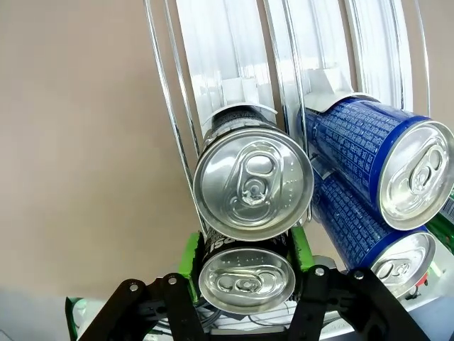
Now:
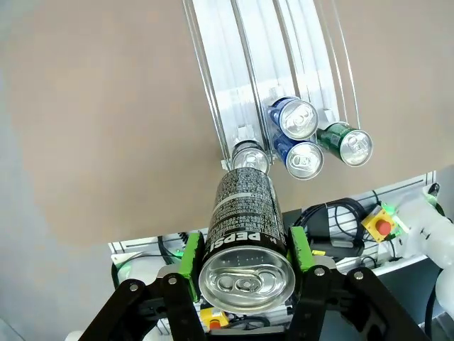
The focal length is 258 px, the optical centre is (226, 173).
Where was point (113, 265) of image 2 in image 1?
[68, 300]
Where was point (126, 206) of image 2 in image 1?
[55, 257]
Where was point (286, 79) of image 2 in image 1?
[337, 56]
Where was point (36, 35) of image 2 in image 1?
out of view
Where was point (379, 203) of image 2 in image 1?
hidden
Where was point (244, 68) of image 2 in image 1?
[255, 25]
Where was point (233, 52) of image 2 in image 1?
out of view
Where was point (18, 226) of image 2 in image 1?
out of view
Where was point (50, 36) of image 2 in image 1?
out of view
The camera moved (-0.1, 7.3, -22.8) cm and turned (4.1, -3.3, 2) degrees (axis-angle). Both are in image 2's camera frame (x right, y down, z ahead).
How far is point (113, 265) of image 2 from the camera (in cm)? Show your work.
Same point in image 1: (68, 300)
Lens distortion: too large to triangulate
Estimated depth ≈ 73.0 cm
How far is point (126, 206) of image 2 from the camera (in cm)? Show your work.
Same point in image 1: (55, 257)
Lens distortion: too large to triangulate
Estimated depth ≈ 51.6 cm
